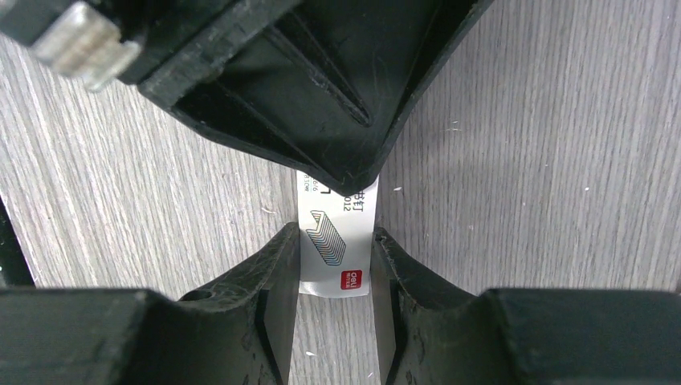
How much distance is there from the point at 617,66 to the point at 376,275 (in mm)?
120

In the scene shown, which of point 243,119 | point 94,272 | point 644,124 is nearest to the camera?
point 243,119

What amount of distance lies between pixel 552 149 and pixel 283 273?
0.382 feet

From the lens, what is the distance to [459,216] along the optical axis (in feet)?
0.487

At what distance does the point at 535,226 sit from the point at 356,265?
0.260 feet

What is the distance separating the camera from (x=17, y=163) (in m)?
0.146

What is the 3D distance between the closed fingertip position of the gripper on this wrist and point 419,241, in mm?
37

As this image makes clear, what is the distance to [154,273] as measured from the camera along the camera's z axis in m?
0.161

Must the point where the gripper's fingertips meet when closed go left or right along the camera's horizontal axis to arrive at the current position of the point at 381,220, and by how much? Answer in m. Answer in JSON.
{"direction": "right", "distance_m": 0.020}

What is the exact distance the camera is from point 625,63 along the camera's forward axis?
128mm

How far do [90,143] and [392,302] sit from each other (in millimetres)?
141

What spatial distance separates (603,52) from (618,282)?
4.01 inches

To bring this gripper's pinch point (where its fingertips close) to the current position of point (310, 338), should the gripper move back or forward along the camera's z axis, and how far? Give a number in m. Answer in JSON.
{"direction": "forward", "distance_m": 0.021}

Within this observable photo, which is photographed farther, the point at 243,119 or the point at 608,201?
the point at 608,201

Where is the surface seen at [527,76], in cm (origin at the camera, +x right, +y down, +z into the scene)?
(7.0, -4.4, 13.0)

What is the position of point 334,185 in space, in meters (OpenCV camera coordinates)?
(-0.002, -0.002, 0.105)

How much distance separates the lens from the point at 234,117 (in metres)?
0.071

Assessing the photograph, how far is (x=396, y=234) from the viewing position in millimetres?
152

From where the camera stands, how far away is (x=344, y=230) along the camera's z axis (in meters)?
0.133

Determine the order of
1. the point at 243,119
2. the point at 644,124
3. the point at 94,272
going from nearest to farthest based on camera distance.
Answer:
the point at 243,119 → the point at 644,124 → the point at 94,272

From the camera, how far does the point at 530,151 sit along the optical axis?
13.9 centimetres

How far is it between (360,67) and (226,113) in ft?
0.096

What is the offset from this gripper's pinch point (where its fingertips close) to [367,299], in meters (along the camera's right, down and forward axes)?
(0.015, 0.033, 0.013)

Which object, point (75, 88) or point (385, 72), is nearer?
point (385, 72)

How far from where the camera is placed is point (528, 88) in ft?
0.432

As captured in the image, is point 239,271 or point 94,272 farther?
point 94,272

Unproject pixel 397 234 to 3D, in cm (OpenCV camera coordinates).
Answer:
(2.4, 1.8, 15.2)
